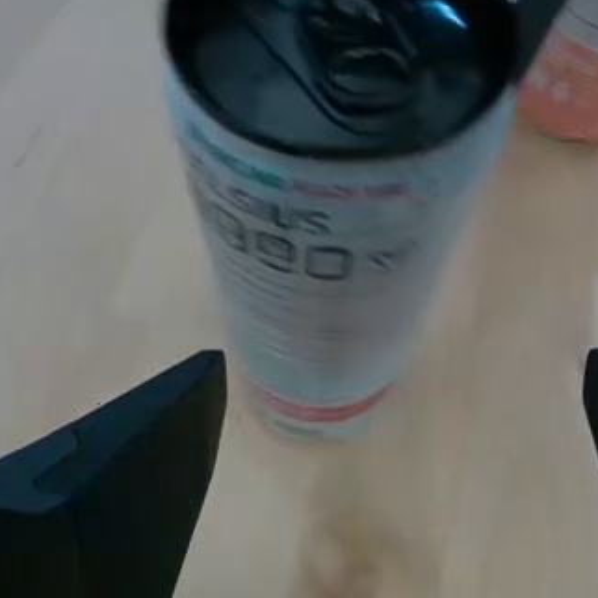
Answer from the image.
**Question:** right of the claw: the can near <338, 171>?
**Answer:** No

